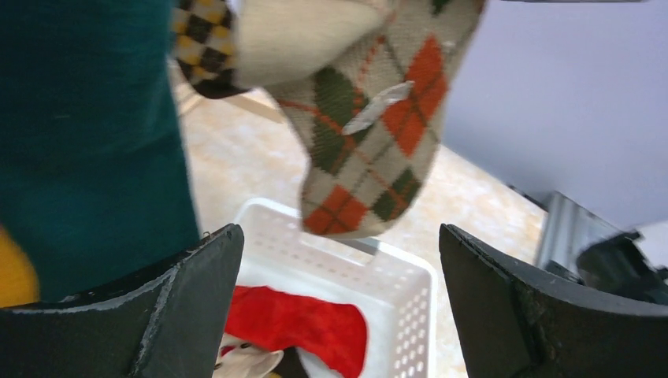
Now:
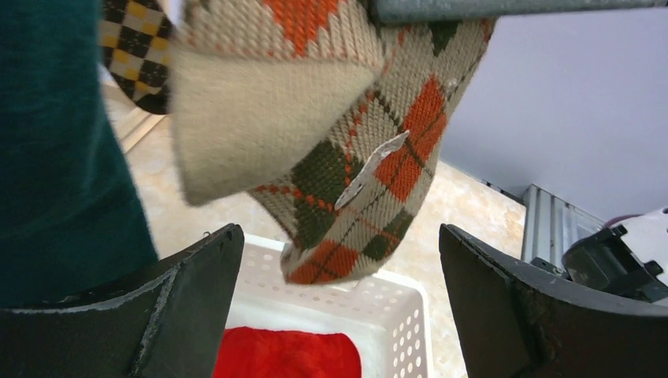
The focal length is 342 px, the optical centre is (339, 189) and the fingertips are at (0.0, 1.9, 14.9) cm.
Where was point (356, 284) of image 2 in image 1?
[370, 260]
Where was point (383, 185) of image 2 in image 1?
[391, 135]
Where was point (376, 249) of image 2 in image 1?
[384, 208]
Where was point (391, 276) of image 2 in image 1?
[404, 254]
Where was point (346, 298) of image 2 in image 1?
[360, 272]
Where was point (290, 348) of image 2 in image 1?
[304, 310]
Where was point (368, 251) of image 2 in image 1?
[377, 209]
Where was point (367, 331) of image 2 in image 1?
[376, 306]
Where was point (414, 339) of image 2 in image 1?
[420, 314]
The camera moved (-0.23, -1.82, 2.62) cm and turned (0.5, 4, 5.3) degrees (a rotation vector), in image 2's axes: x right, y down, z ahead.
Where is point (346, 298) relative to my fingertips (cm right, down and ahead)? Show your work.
Match in image 1: (360, 272)
Lens distortion: small
Corrected for the turn = (360, 272) rotated by (-0.5, -4, -5.3) degrees = (344, 274)
Parallax in y = 274 - 298 = -24 px
Pixels from centre = 274 - 189 = 85 px
Depth = (focal length * move down - pixels from centre * move ahead) / parallax = (342 * (-1.82) - 85 * 2.62) / (-24) = (-622.44 - 222.7) / (-24) = -845.14 / (-24) = 35.2 cm
Right of the camera = (x - centre x) * depth / focal length = (346 - 339) * 35.2 / 342 = 0.7 cm
Down from the camera = (y - centre y) * depth / focal length = (298 - 189) * 35.2 / 342 = 11.2 cm
Offset = (right, down, depth) - fingertips = (0.7, 11.2, 35.2) - (0.0, 1.9, 14.9) = (0.7, 9.3, 20.3) cm
Between the fingers? no
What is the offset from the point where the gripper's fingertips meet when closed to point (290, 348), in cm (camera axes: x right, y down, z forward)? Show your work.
Match in image 1: (304, 310)
Lens distortion: small
Corrected for the turn = (304, 310) rotated by (-0.5, -4, -5.3) degrees = (291, 318)
Parallax in y = 318 - 348 = -30 px
Pixels from centre = 318 - 189 = 129 px
Depth = (focal length * move down - pixels from centre * move ahead) / parallax = (342 * (-1.82) - 129 * 2.62) / (-30) = (-622.44 - 337.98) / (-30) = -960.42 / (-30) = 32.0 cm
Right of the camera = (x - centre x) * depth / focal length = (290 - 339) * 32.0 / 342 = -4.6 cm
Down from the camera = (y - centre y) * depth / focal length = (348 - 189) * 32.0 / 342 = 14.9 cm
Offset = (right, down, depth) - fingertips = (-4.6, 14.9, 32.0) - (0.0, 1.9, 14.9) = (-4.6, 13.0, 17.1) cm
Between the fingers? no
